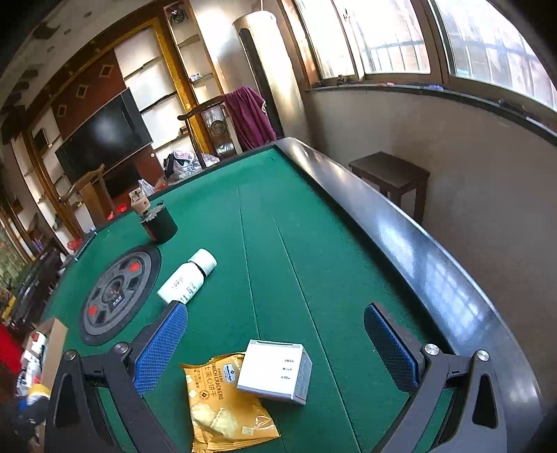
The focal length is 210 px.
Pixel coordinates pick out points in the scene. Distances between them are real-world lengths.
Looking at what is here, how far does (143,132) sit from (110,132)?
401 millimetres

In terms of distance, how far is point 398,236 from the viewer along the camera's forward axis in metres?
0.202

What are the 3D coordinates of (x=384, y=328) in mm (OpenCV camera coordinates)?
(49, 39, 81)

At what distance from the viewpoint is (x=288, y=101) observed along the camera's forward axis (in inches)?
60.69

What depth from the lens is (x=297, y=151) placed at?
49.8 cm

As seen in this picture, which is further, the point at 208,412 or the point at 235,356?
the point at 235,356

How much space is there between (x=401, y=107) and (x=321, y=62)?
1.075 meters

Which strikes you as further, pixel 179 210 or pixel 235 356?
pixel 179 210

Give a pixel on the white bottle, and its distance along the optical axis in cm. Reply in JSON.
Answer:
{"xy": [188, 278], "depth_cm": 21.9}

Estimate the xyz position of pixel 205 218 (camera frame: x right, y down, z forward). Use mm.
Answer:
(-126, -40, 374)

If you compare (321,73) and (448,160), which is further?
(321,73)

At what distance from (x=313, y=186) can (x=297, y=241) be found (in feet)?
0.435

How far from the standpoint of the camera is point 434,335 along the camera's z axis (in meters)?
0.121

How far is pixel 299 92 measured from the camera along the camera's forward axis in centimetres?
155.6

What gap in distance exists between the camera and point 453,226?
2.403ft

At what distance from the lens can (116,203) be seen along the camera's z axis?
1983mm

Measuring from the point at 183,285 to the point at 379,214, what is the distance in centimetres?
24.1

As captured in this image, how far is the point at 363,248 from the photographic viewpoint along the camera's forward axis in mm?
215
